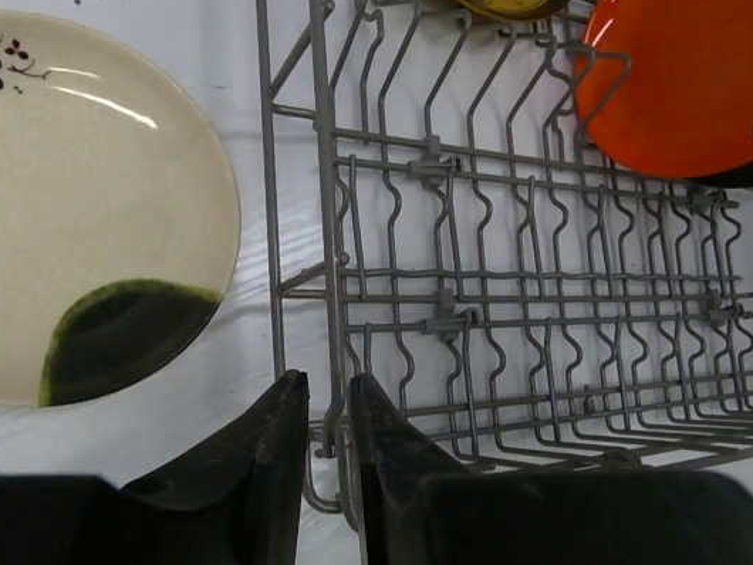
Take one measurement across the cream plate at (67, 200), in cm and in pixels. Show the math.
Actual span: about 15.3 cm
Edge pixels: (66, 22), (66, 402)
Span in the image = 402 - 22 = 380 px
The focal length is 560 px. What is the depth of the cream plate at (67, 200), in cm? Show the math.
Depth = focal length * actual span / span in the image = 560 * 15.3 / 380 = 22.5 cm
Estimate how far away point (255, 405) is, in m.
0.118
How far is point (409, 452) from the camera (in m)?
0.092
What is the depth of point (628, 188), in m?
0.369
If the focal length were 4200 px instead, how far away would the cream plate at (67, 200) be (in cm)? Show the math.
Depth = focal length * actual span / span in the image = 4200 * 15.3 / 380 = 169.1 cm
